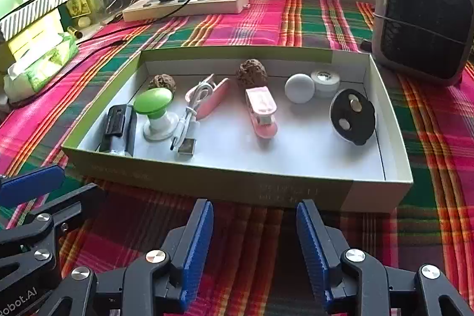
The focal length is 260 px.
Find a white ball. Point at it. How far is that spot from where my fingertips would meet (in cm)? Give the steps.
Where the fingertips would meet: at (254, 213), depth ~ 12.9 cm
White ball: at (300, 87), depth ~ 21.1 cm
Forward = object depth - fingertip depth = 21.1 - 12.9 = 8.2 cm
Right of the fingertips ~ 3.8 cm
Down from the fingertips ~ -8.1 cm
Distance = sqrt(forward**2 + right**2 + down**2) = sqrt(8.2**2 + 3.8**2 + (-8.1)**2) = 12.1 cm
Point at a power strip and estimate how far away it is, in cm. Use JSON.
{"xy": [227, 1], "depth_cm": 39.7}
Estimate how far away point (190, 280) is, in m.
0.074
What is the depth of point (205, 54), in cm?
25.7
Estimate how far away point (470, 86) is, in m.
0.247
